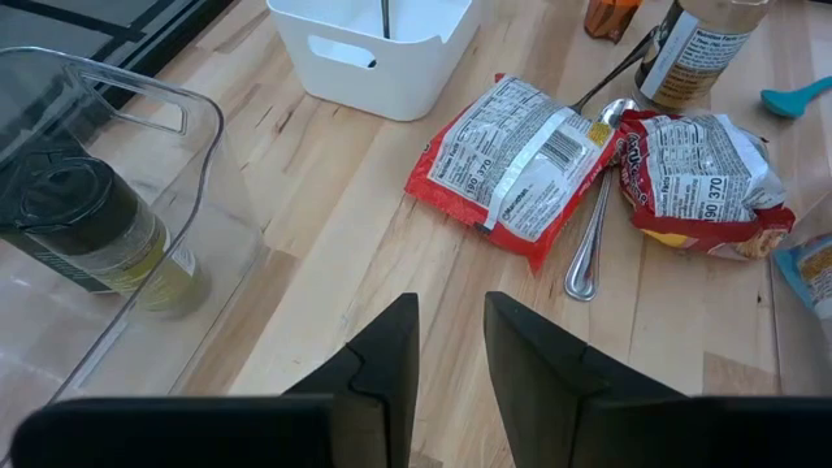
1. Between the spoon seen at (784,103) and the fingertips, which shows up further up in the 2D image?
the spoon seen at (784,103)
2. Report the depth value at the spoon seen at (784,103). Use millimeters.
353
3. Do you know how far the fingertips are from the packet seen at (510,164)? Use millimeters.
189
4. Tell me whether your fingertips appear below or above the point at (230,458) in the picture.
above
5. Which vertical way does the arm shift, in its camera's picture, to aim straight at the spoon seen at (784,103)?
up
